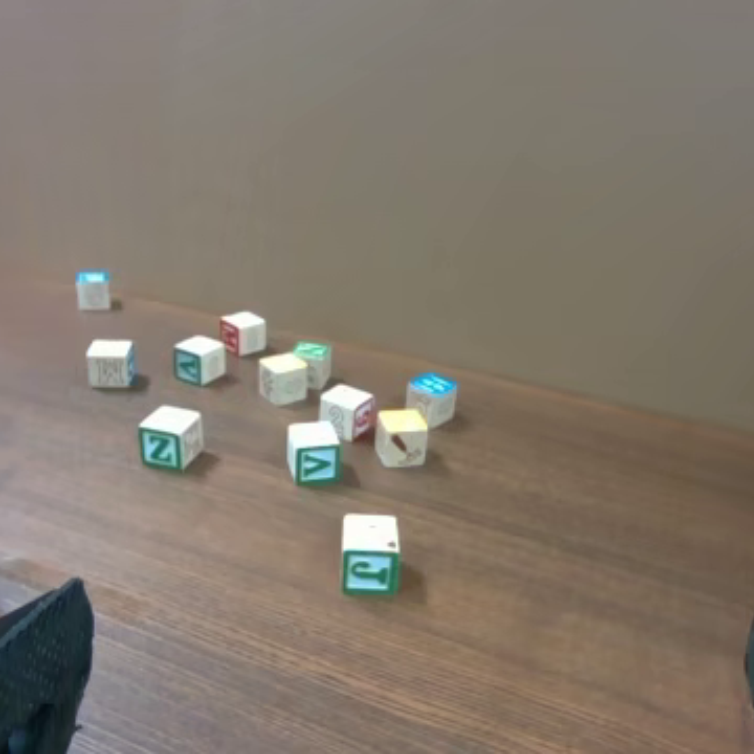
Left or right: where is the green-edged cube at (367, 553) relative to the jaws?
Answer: left
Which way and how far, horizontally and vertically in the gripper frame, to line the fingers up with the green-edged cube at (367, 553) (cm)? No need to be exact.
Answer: left 3 cm / down 16 cm
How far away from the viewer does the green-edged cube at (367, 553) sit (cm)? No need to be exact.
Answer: about 35 cm
